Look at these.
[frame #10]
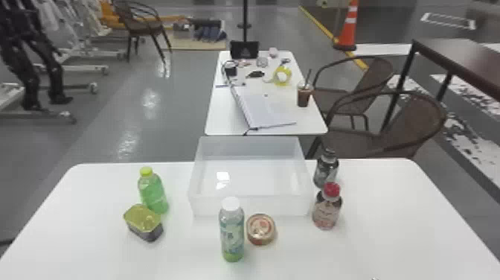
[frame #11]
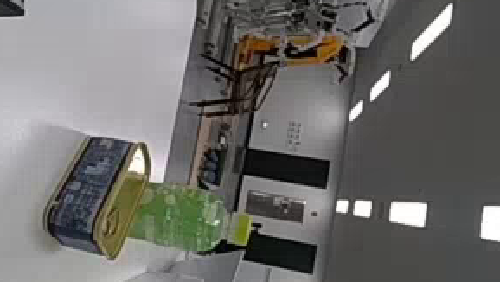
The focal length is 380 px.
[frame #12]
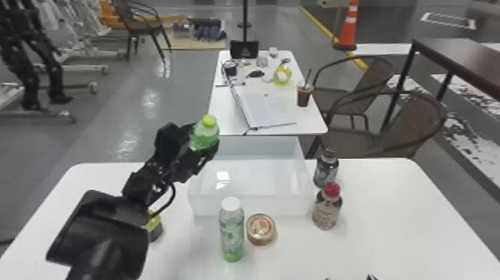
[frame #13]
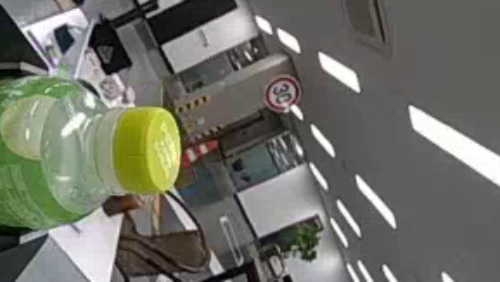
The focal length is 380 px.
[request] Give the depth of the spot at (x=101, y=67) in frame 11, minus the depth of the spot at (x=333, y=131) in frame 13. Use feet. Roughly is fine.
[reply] -24 feet
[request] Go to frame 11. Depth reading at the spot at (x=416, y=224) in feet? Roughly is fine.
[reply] 16 feet
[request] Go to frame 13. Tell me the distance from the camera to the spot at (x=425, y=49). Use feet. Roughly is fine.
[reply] 11 feet
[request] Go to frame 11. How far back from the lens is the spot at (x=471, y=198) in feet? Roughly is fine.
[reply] 12 feet
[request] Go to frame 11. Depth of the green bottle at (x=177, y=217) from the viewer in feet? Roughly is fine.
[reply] 1 foot
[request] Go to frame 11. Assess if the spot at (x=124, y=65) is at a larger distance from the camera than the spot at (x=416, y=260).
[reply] No
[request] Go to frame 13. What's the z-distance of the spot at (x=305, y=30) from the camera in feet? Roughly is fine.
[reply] 21 feet
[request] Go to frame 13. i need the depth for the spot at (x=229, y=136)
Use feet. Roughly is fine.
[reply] 42 feet
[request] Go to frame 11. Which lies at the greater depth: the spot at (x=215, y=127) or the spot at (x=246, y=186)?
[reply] The spot at (x=246, y=186)
